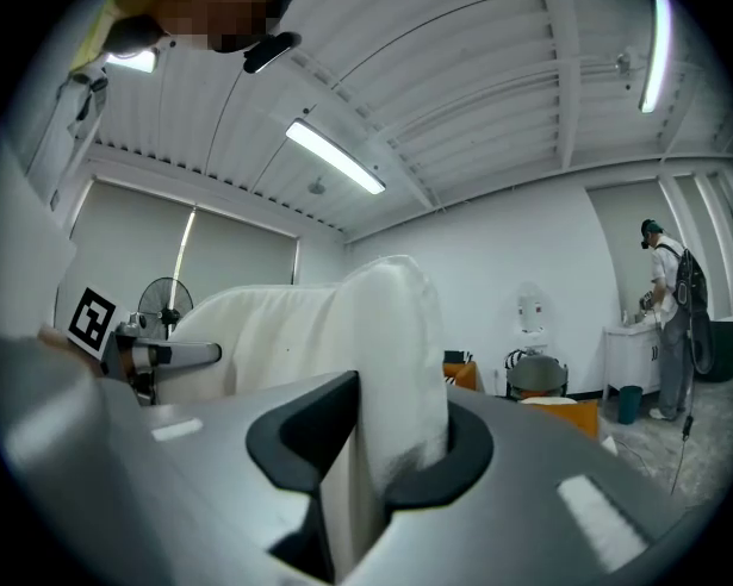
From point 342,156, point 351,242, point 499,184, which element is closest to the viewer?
point 342,156

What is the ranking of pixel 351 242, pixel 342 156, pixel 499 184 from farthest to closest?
pixel 351 242
pixel 499 184
pixel 342 156

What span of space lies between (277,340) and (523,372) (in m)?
1.541

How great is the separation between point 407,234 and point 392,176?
100.1cm

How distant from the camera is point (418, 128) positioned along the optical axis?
1351 mm

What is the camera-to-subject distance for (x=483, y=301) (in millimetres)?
1987

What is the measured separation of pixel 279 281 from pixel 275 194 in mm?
1391

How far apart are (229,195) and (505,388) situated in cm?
441.2

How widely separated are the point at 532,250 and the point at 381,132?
2.099 metres

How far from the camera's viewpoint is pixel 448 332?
7.340ft

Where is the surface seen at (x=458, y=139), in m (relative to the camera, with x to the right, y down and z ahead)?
(0.972, -1.637, 1.422)

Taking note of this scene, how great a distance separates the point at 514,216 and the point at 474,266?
0.849m

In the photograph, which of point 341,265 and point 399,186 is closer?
point 399,186

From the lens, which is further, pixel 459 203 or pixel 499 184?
pixel 459 203

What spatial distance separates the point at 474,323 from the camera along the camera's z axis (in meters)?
2.026

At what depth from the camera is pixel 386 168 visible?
1.941 metres

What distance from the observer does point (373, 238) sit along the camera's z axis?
333.4cm

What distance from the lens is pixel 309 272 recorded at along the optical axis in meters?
3.065

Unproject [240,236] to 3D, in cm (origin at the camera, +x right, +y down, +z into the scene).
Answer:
(-195.1, -85.7, 238.2)

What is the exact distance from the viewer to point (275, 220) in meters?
2.619

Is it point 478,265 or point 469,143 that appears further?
point 478,265

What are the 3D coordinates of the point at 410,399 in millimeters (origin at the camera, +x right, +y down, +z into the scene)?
(22, 53, 81)

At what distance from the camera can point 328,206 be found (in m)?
2.739
